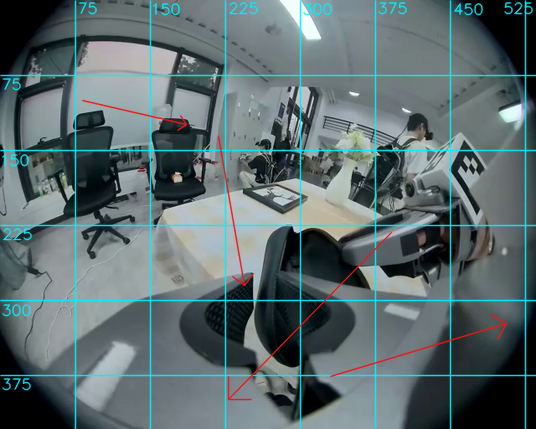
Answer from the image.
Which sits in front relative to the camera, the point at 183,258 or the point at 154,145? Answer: the point at 183,258
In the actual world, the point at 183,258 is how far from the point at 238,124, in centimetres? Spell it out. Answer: two hundred fifty-seven centimetres
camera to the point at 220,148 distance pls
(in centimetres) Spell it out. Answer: two hundred thirty-one centimetres
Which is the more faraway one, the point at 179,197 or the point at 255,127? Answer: the point at 255,127
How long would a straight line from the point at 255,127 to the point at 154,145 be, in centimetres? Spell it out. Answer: two hundred two centimetres
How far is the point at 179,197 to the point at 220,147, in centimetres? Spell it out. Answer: one hundred seventy-one centimetres
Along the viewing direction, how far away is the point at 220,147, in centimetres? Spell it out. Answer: two hundred twenty-nine centimetres
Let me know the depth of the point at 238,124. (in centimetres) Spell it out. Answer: two hundred six centimetres
